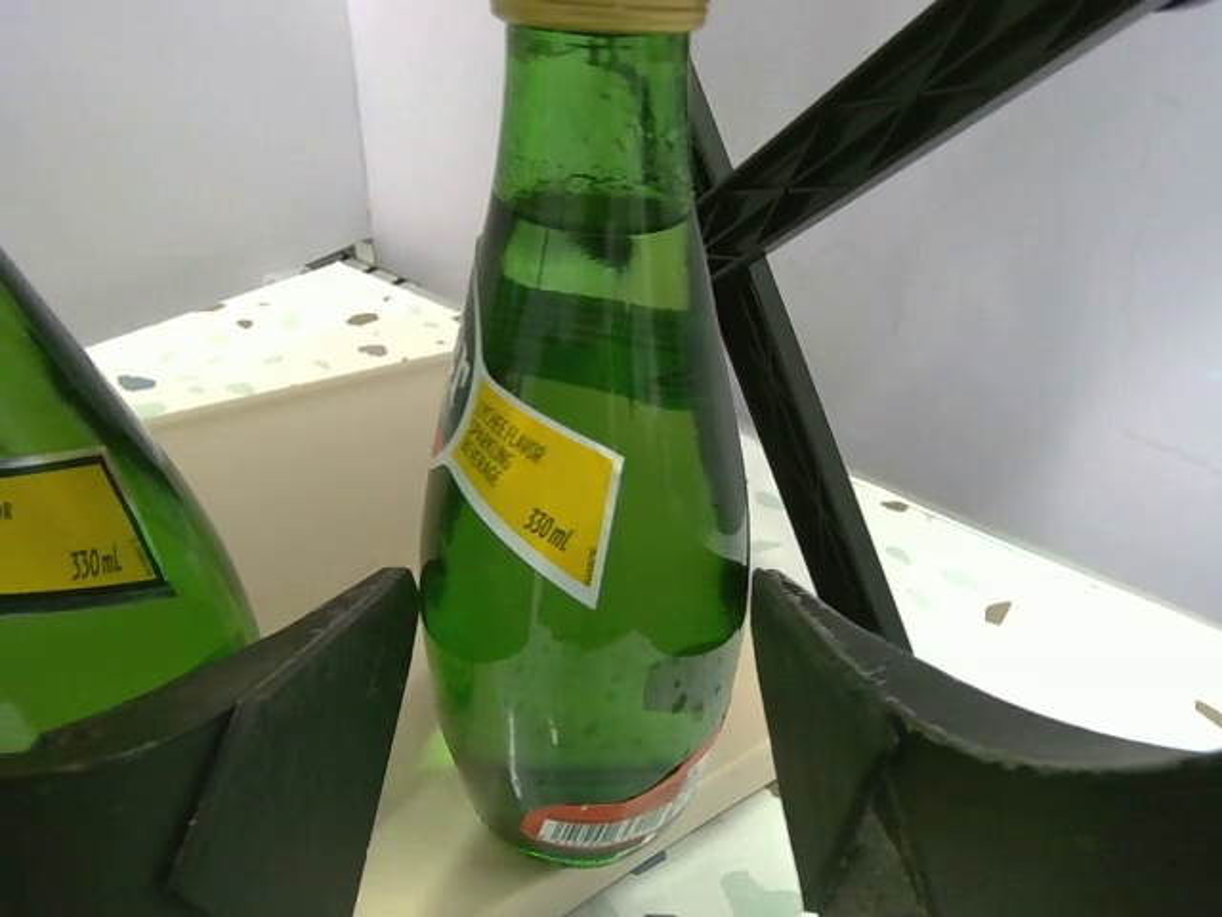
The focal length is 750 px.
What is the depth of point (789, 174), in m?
0.214
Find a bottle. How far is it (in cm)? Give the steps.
Pixel: (583, 545)
Opposite edges: (438, 432), (737, 432)
Span in pixels = 737 - 438 = 299 px
Physical span: about 5.3 cm
Distance = focal length * physical span / span in pixels = 750 * 5.3 / 299 = 13.3 cm
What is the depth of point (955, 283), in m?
0.344
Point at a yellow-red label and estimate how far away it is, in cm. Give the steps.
Pixel: (69, 530)
Opposite edges: (67, 457), (83, 602)
Span in pixels = sqrt((83 - 67)^2 + (602 - 457)^2) = 146 px
Physical span: about 2.0 cm
Distance = focal length * physical span / span in pixels = 750 * 2.0 / 146 = 10.3 cm
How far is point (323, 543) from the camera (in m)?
0.256
